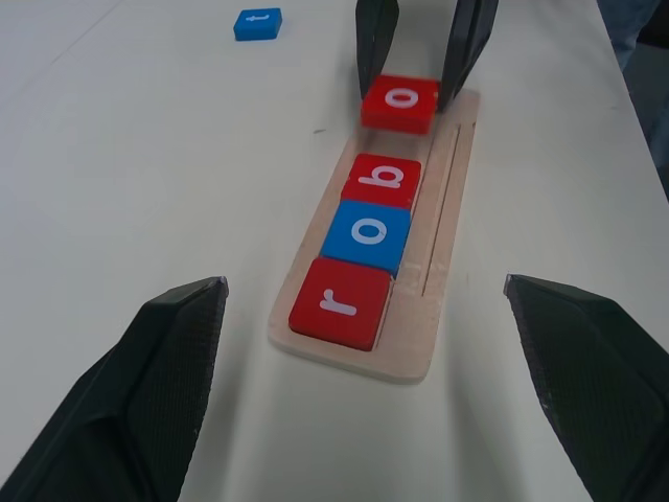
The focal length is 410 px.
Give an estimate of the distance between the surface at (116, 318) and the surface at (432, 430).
0.115 metres or so.

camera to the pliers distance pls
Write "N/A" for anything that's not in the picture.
N/A

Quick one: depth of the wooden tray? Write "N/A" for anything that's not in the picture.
Depth: 0.157 metres.

